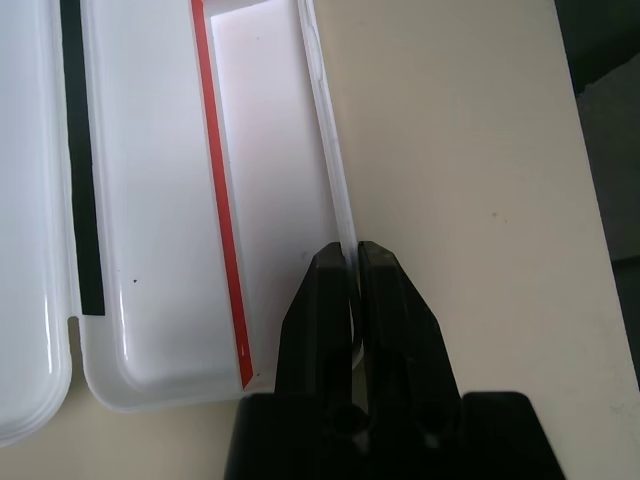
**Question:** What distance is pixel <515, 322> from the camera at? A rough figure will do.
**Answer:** about 12 centimetres

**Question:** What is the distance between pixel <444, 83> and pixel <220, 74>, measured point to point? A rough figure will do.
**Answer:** about 8 centimetres

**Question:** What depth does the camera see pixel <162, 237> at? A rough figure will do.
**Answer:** about 13 centimetres

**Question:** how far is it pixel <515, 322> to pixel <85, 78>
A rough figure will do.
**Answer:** about 16 centimetres

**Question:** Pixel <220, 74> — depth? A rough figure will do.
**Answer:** about 13 centimetres

